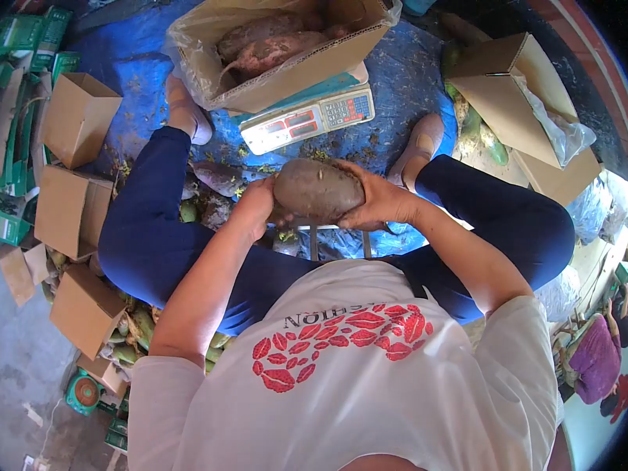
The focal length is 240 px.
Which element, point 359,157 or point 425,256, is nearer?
point 425,256

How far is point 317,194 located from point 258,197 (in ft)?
0.27

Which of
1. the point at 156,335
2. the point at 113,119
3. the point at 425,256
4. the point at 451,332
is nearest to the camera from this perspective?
the point at 451,332

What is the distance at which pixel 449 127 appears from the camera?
1.800 feet

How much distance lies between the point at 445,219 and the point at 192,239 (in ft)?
1.14

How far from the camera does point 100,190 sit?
1.804ft

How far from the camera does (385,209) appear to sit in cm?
31.2

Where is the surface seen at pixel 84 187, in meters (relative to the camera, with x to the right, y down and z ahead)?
(-0.619, -0.141, 0.424)

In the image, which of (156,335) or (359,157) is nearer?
(156,335)

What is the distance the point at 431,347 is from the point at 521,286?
20.4 centimetres

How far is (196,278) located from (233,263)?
0.181 feet

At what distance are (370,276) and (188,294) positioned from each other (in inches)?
9.40

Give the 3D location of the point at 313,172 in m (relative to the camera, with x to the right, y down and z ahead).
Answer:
(0.000, -0.081, 0.307)

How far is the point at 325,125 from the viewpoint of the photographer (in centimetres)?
54.4

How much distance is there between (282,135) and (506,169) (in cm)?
71.6

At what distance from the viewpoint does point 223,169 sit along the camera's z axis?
0.59m

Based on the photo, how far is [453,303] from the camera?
0.34m

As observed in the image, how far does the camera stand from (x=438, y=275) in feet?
1.21

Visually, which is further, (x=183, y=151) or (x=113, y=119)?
(x=113, y=119)

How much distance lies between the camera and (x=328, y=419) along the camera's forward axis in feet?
0.47

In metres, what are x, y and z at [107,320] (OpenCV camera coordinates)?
(-0.669, 0.275, 0.539)

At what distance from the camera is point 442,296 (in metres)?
0.35

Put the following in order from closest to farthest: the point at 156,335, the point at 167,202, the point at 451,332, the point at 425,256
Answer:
the point at 451,332
the point at 156,335
the point at 167,202
the point at 425,256
